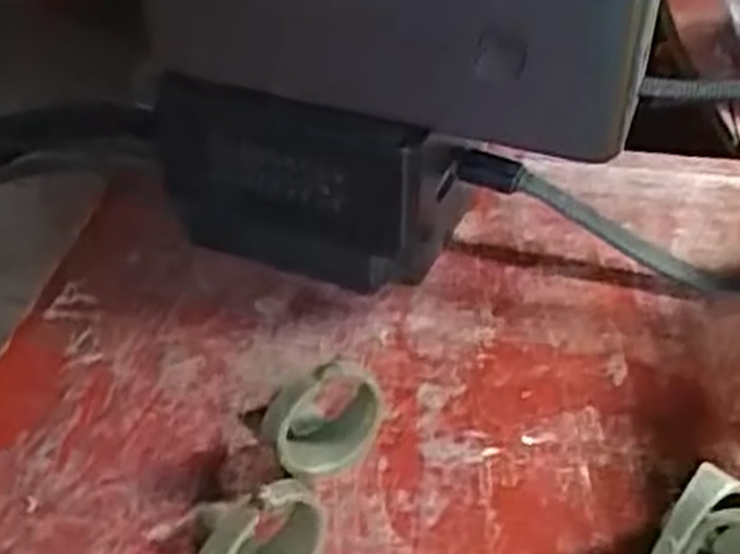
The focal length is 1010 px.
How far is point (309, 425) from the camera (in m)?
0.208
